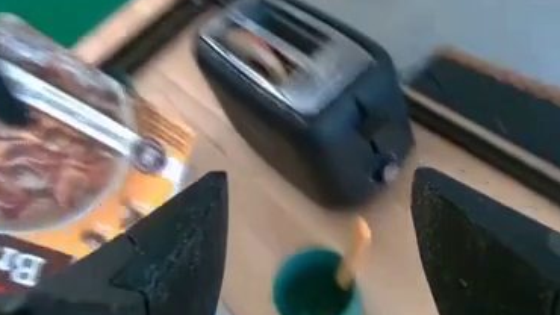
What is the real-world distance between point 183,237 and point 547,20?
1.89 m

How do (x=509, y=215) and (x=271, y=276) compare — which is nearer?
(x=509, y=215)

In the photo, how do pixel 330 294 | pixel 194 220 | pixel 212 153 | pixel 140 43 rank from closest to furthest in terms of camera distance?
pixel 194 220, pixel 330 294, pixel 212 153, pixel 140 43

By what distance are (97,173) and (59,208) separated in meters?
0.04

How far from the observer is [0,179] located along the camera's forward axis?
34.2cm

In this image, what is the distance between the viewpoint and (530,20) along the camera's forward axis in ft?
5.49

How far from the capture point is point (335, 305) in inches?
19.61

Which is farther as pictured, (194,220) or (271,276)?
(271,276)

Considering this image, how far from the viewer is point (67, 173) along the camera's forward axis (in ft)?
1.22

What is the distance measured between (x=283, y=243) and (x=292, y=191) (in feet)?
0.23

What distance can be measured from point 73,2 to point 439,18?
1442 millimetres

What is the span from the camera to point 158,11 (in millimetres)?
927

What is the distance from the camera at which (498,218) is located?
82 millimetres

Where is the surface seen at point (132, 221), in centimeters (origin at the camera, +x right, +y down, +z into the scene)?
(-11.6, 5.0, 39.0)

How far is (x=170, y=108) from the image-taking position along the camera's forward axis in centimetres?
78.8

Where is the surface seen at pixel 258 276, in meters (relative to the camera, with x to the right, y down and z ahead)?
(-0.026, 0.137, 0.585)

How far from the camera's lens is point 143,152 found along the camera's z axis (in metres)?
0.42

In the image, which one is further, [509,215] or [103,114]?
[103,114]

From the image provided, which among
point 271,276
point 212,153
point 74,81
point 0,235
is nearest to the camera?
point 0,235

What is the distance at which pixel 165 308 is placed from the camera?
6.4 cm

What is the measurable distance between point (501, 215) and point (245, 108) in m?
0.47

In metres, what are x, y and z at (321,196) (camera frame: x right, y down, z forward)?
(0.047, 0.043, 0.569)

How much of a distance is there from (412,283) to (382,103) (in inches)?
7.59
